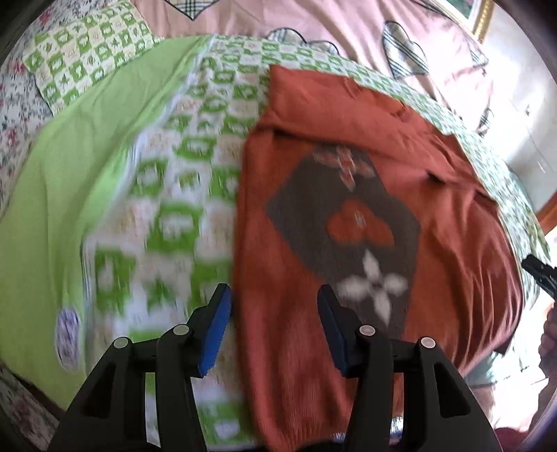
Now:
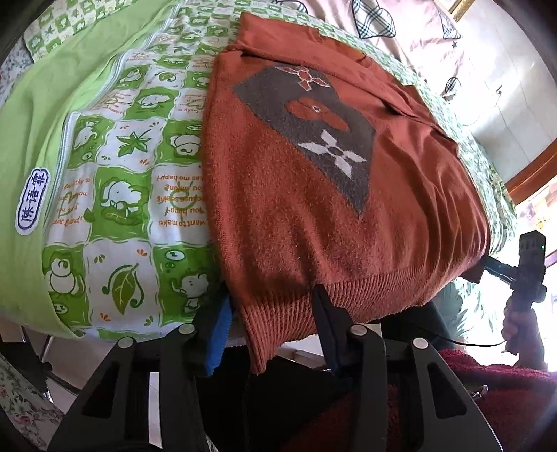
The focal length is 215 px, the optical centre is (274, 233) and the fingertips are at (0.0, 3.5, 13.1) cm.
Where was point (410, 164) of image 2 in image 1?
[452, 263]
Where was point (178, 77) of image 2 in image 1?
[202, 180]
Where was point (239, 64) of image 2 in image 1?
[272, 153]
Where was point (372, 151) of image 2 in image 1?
[415, 265]
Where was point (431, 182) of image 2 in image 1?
[470, 271]
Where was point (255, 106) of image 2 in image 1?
[291, 236]
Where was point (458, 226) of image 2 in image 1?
[491, 314]
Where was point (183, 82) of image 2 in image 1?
[209, 190]
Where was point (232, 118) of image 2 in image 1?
[266, 264]
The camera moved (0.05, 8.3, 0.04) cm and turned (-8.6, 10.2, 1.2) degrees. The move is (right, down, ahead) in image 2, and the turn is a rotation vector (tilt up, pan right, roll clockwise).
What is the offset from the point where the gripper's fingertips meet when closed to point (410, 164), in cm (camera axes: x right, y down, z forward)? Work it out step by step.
In image 1: (452, 263)
Lens distortion: too large to triangulate
Depth by eye ≈ 20.9 cm
Right of the camera ≈ 16.2 cm
Down from the camera ≈ -8.2 cm
Offset = (right, down, depth) − fingertips = (16.2, -8.2, 20.9) − (0.0, 3.5, 13.1) = (16.2, -11.7, 7.8) cm
If I closed now, would that point be between the fingertips? no
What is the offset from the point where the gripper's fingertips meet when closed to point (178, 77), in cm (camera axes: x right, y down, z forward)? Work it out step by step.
In image 1: (202, 180)
Lens distortion: too large to triangulate
Depth by eye ≈ 15.0 cm
Right of the camera ≈ -9.2 cm
Down from the camera ≈ -15.0 cm
Offset = (right, down, depth) − fingertips = (-9.2, -15.0, 15.0) − (0.0, 3.5, 13.1) = (-9.2, -18.5, 1.9) cm
If I closed now, would that point be between the fingertips? no
